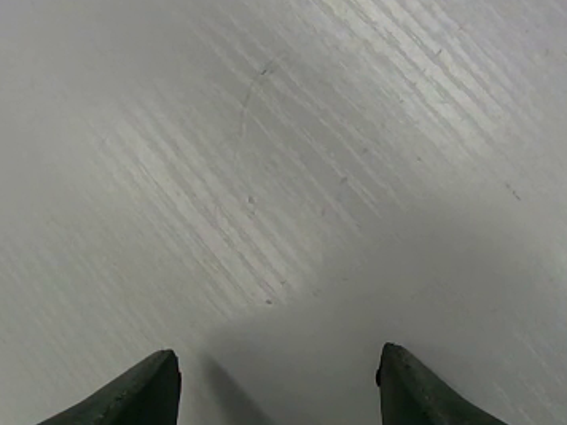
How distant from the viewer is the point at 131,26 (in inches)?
6.42

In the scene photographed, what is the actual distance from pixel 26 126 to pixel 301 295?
0.087 metres

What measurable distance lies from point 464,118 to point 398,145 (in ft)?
0.050

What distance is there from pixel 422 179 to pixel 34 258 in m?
0.105

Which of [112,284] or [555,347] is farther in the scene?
[112,284]

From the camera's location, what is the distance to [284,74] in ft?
0.498

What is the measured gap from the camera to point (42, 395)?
0.565 feet

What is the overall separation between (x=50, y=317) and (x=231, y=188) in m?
0.063

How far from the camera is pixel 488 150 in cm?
13.8

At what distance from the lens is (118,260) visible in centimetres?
16.5

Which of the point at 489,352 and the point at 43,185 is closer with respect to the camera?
the point at 489,352

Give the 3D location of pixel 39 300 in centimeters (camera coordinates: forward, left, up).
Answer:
(17.2, 6.7, -2.4)

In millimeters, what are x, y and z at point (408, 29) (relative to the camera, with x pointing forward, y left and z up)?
(143, -28, 40)

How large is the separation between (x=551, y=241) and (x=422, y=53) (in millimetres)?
50

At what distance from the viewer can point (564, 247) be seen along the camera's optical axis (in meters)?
0.133

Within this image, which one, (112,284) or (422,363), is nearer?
(422,363)

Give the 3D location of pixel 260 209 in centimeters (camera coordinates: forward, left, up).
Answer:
(15.4, 0.5, 0.1)

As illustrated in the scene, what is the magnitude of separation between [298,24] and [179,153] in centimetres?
4.2

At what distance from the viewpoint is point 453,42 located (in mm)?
140

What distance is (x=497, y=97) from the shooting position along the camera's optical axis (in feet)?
0.451

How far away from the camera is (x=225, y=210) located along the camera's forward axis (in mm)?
156
